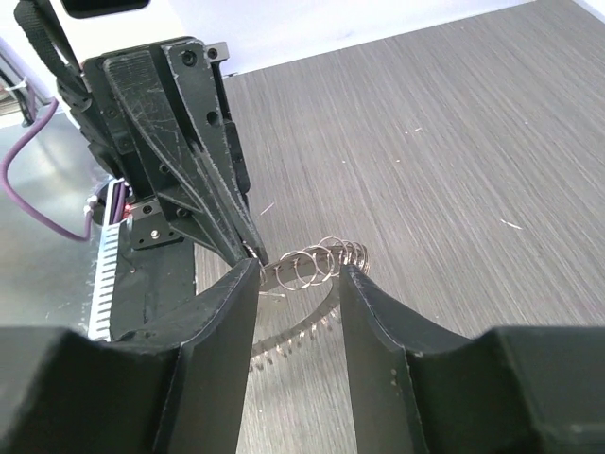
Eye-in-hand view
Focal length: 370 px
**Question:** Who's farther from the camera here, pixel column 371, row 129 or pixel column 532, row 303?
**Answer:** pixel column 371, row 129

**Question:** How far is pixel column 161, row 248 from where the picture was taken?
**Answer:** approximately 0.470 m

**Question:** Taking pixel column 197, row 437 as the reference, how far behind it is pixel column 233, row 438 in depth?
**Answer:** approximately 0.025 m

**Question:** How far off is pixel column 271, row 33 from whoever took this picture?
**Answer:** approximately 0.663 m

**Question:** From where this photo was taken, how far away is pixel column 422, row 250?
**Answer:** approximately 0.420 m

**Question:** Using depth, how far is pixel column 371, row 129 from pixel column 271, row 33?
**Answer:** approximately 0.288 m

